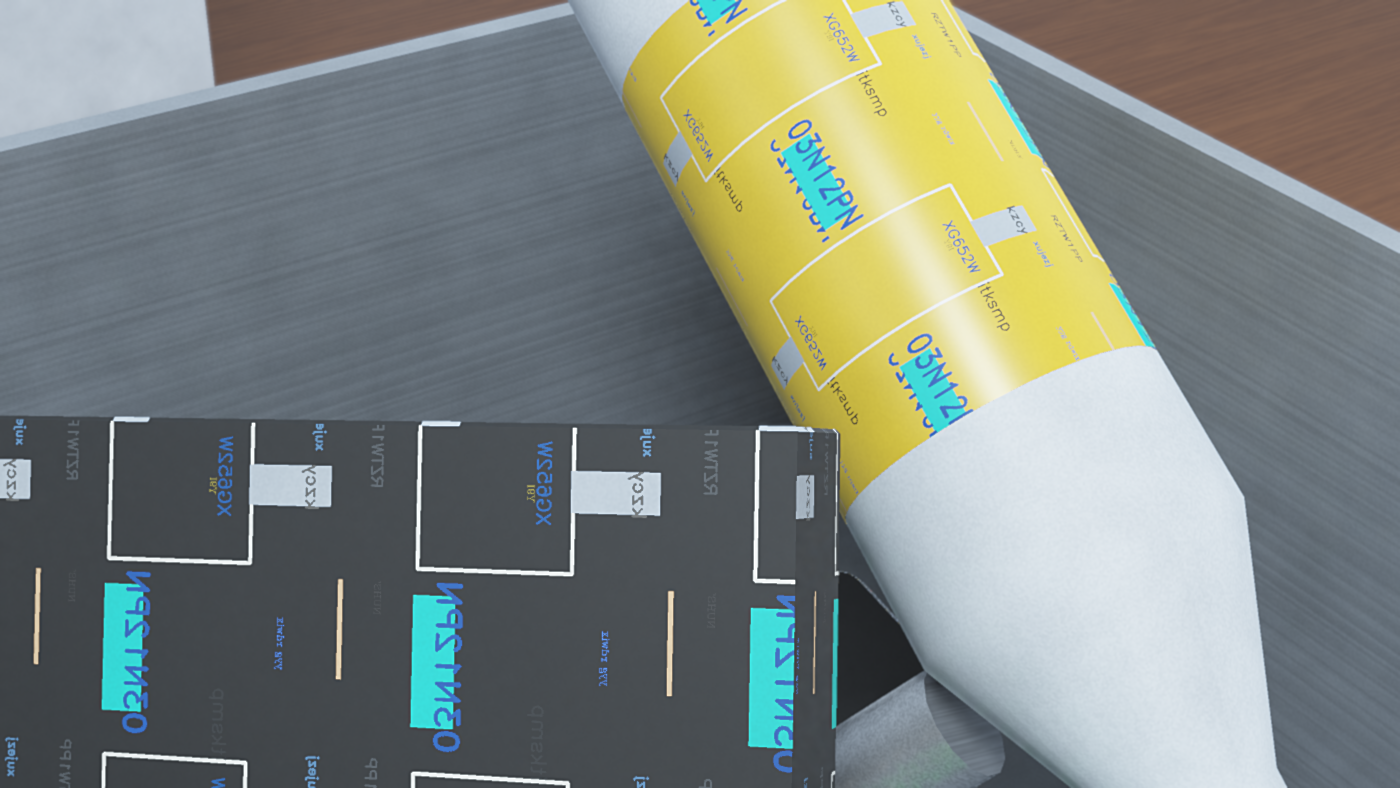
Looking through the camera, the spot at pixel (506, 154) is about 62 cm away.
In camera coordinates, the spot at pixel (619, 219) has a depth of 66 cm.
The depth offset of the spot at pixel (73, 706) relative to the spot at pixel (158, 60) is -158 cm.
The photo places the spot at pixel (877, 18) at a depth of 47 cm.
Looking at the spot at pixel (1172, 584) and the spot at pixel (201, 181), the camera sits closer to the spot at pixel (1172, 584).
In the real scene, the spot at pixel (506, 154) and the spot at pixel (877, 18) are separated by 18 cm, point to point.
